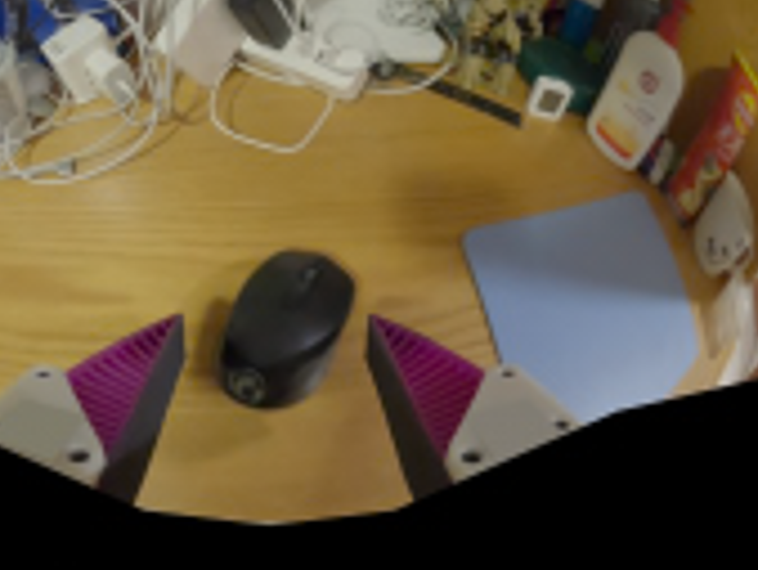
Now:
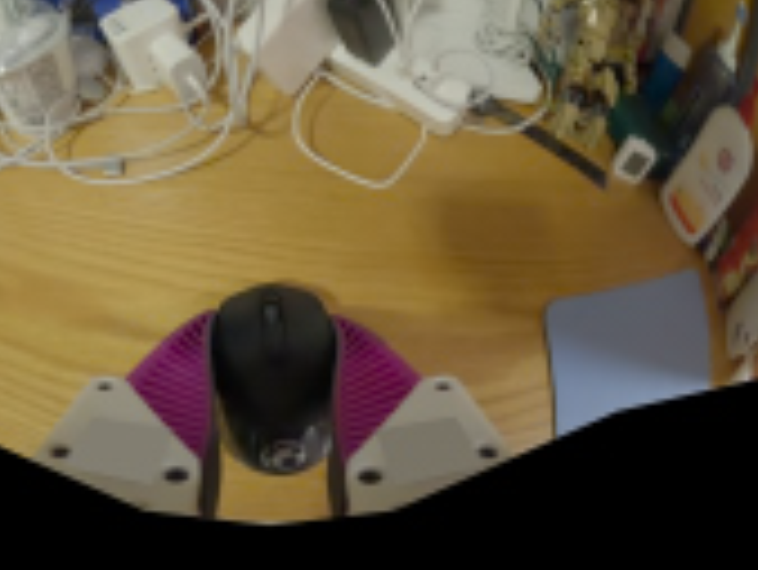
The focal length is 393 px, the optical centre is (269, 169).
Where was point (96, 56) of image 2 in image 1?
[41, 77]
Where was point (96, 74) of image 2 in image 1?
[43, 93]
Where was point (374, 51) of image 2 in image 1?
[276, 38]
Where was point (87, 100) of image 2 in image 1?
[38, 116]
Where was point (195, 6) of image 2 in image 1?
[120, 22]
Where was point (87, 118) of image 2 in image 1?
[40, 132]
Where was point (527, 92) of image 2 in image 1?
[429, 52]
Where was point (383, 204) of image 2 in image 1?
[296, 165]
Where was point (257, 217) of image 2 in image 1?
[189, 190]
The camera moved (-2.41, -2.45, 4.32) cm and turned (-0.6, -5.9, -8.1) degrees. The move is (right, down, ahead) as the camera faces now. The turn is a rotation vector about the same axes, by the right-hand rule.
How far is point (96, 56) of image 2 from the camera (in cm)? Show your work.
Match in image 1: (41, 77)
Lens distortion: too large to triangulate
Depth by eye ~ 35.0 cm
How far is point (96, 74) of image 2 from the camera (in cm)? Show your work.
Match in image 1: (43, 93)
Lens distortion: too large to triangulate
Depth by eye ~ 34.4 cm
